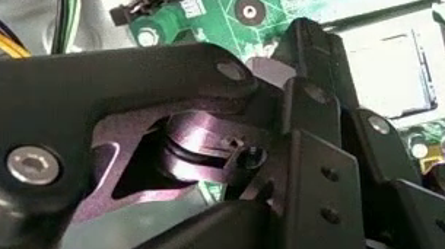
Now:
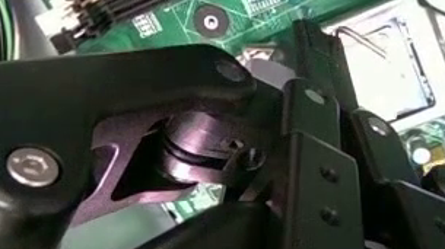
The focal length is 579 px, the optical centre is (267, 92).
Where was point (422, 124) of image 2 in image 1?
[424, 123]
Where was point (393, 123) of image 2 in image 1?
[396, 120]
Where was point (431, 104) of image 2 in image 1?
[433, 106]
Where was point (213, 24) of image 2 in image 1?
[251, 13]
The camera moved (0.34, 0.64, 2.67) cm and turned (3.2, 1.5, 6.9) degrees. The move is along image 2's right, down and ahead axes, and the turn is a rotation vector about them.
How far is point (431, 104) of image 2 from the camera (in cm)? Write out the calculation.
In image 1: (433, 106)
Lens distortion: small
With the camera's turn undone = (433, 106) rotated by (-3.2, -1.5, -6.9) degrees = (419, 119)
Parallax in y = 119 - 104 = 15 px
Pixels from centre = 119 - 92 = 27 px
Depth = (focal length * move down - pixels from centre * move ahead) / parallax = (579 * 0.64 - 27 * 2.67) / 15 = (370.56 - 72.09) / 15 = 298.47 / 15 = 19.9 cm
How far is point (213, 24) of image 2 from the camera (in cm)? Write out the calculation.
In image 1: (251, 13)
Lens distortion: small
With the camera's turn undone = (251, 13) rotated by (-3.2, -1.5, -6.9) degrees = (229, 49)
Parallax in y = 49 - 24 = 25 px
Pixels from centre = 49 - 92 = -43 px
Depth = (focal length * move down - pixels from centre * move ahead) / parallax = (579 * 0.64 - (-43) * 2.67) / 25 = (370.56 - (-114.81)) / 25 = 485.37 / 25 = 19.4 cm
